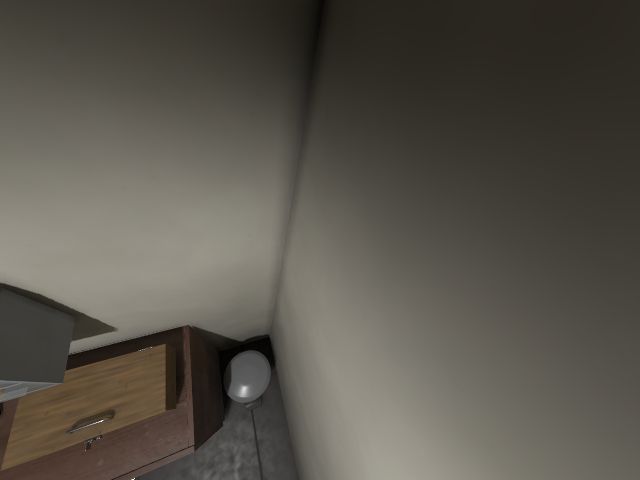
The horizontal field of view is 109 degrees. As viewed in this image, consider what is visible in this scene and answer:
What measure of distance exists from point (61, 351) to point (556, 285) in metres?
0.90

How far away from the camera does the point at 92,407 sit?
67.2 centimetres

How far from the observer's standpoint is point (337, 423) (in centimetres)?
44.5

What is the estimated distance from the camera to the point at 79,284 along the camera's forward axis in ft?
1.67

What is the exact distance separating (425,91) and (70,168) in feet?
1.41

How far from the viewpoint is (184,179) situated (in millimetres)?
372

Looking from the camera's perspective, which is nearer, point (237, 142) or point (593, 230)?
point (593, 230)

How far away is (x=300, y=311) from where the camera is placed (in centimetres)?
59.4

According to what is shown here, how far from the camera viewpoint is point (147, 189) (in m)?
0.36

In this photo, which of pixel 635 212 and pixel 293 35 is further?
pixel 293 35

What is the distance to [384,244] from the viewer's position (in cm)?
21.4

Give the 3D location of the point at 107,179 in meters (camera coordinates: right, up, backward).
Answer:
(-0.309, 0.088, -0.331)

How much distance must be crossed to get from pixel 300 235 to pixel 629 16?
0.43 m

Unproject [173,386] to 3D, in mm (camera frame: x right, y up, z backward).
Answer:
(-516, -516, -803)

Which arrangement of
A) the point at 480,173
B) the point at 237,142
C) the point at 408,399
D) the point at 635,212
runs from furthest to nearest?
the point at 237,142, the point at 408,399, the point at 480,173, the point at 635,212

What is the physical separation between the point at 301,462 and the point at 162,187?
54.44 inches

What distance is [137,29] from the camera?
21.9 centimetres

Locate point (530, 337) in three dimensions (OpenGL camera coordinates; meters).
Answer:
(0.105, -0.049, -0.114)

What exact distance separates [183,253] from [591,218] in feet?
2.03

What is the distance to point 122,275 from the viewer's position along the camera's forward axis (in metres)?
0.53

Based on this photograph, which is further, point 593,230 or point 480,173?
point 480,173

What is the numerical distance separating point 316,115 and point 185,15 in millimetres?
161

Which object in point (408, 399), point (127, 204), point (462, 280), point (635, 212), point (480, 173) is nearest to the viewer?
point (635, 212)
